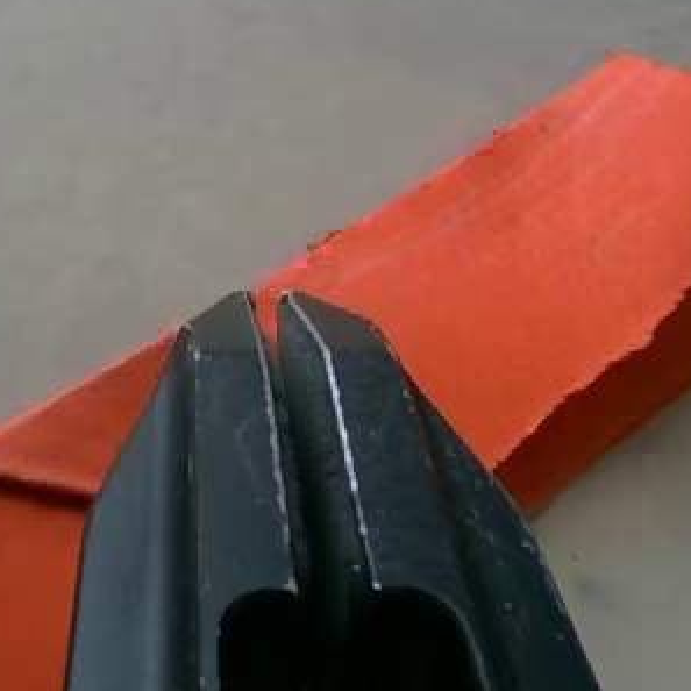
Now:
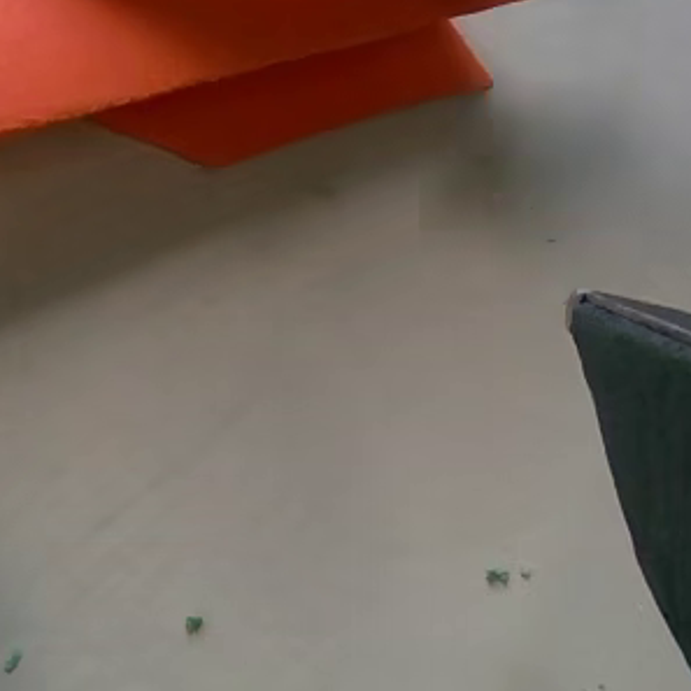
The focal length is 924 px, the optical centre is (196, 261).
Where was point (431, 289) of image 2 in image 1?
out of view
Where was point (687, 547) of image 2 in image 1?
on the gripper
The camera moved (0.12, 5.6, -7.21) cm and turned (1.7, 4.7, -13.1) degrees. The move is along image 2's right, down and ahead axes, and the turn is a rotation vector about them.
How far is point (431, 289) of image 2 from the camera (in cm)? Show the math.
Same point in image 1: out of view, so can't triangulate
Depth ≈ 17.3 cm
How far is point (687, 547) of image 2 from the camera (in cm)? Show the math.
Same point in image 1: it moves with the camera, so can't triangulate
Depth ≈ 8.0 cm
